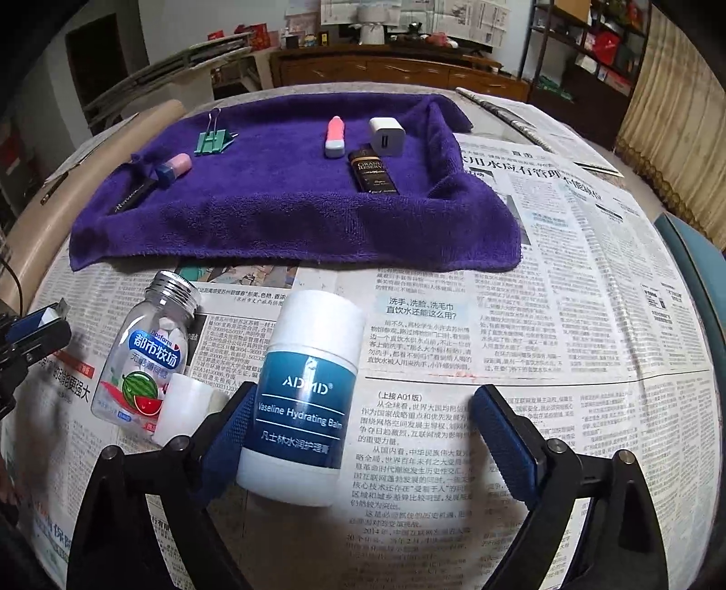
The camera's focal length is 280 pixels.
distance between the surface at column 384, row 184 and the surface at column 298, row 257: 7.6 cm
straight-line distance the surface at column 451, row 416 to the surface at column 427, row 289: 6.6 cm
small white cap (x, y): column 186, row 409
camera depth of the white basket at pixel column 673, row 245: No white basket visible
